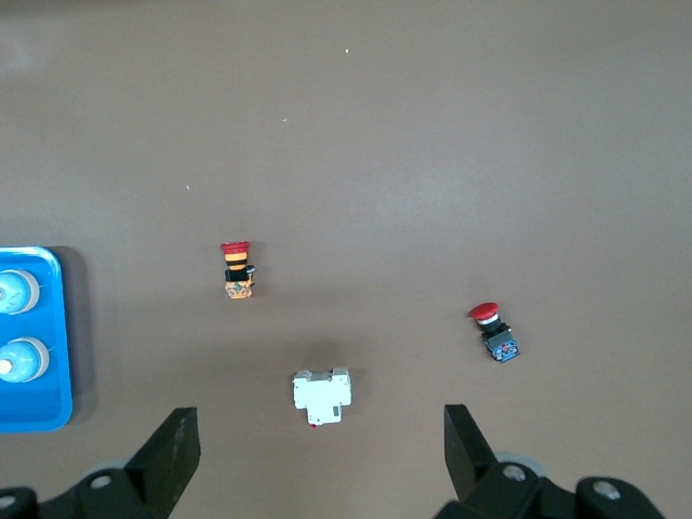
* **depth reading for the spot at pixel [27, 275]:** 596 millimetres
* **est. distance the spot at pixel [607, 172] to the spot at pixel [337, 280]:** 405 millimetres
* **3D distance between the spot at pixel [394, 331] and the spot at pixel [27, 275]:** 533 millimetres
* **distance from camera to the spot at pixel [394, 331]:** 601 millimetres
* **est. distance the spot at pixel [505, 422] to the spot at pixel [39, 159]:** 773 millimetres
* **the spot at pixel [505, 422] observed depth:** 606 millimetres
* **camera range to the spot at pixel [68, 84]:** 588 millimetres
